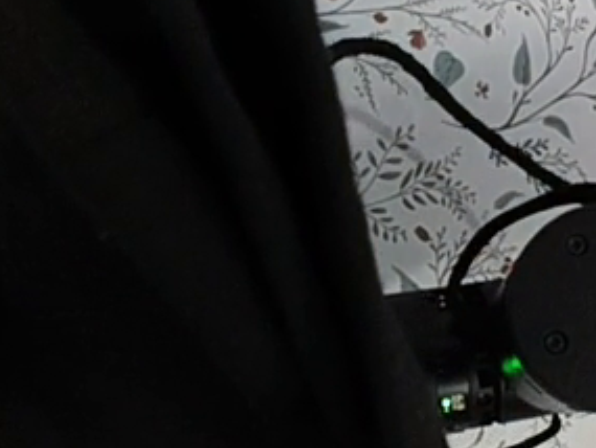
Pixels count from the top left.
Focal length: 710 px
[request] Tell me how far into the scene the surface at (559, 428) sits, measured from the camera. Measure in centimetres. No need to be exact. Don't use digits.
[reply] thirty-eight centimetres
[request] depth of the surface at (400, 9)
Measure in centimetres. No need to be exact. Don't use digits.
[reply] thirty-seven centimetres
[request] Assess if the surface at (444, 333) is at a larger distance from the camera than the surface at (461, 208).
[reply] no
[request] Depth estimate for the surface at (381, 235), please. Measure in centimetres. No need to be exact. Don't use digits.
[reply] thirty-five centimetres
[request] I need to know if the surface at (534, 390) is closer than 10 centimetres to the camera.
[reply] no
